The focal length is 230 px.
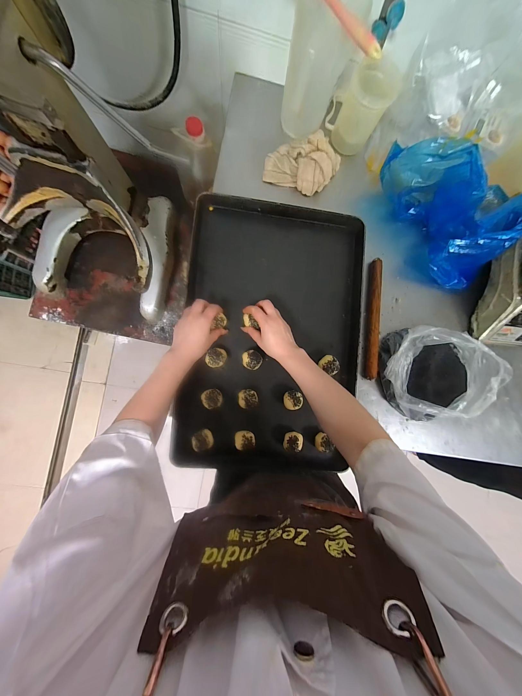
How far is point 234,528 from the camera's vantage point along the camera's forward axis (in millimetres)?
262

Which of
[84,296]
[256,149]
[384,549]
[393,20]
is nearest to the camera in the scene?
[384,549]

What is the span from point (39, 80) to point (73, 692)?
0.756 meters

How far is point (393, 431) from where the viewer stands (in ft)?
1.892

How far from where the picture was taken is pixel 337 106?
540 millimetres

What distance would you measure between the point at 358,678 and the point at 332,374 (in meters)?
0.430

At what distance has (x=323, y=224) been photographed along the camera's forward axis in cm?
57.1

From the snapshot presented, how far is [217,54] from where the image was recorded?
561mm

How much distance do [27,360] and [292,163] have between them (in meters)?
1.665

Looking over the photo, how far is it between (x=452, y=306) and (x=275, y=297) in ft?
1.498

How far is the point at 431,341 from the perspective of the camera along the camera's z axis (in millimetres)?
550

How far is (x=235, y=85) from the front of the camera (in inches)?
23.61

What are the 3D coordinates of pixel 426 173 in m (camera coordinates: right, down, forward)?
(0.354, -0.373, 0.501)

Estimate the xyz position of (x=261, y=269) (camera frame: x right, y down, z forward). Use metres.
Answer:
(0.000, -0.189, 0.568)

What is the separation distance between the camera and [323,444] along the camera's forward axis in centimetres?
52.0

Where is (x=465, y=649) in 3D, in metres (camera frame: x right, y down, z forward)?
(0.133, 0.196, 0.152)

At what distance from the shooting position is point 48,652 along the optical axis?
16.3 cm

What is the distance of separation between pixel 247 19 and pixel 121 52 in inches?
12.53

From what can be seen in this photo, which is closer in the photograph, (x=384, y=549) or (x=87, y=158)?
(x=384, y=549)

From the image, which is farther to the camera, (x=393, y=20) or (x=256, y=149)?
(x=256, y=149)

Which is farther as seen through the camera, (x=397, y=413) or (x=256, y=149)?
(x=256, y=149)

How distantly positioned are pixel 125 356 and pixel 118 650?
4.256 ft

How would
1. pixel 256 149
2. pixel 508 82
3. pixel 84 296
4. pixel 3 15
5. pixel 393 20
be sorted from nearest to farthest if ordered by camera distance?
pixel 3 15 → pixel 393 20 → pixel 508 82 → pixel 256 149 → pixel 84 296
